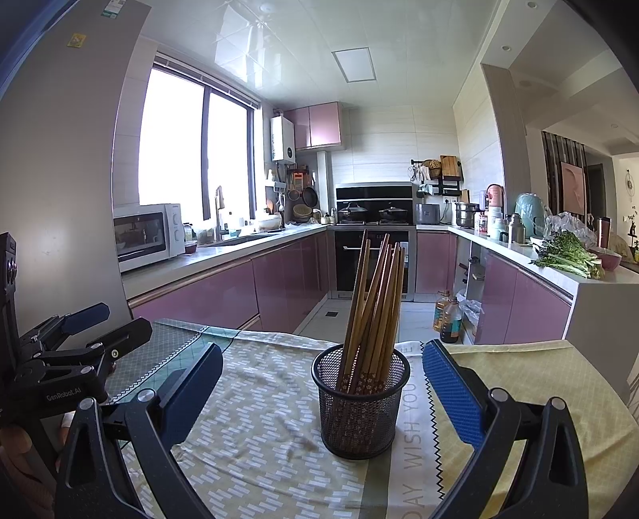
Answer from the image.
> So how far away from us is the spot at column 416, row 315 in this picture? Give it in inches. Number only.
83
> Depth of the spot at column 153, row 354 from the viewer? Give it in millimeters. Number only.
379
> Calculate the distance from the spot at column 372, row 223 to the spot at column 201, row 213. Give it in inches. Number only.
64
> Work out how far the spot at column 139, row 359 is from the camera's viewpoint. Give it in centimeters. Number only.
36
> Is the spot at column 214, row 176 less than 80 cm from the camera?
No.
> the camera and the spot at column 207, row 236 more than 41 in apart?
Yes.
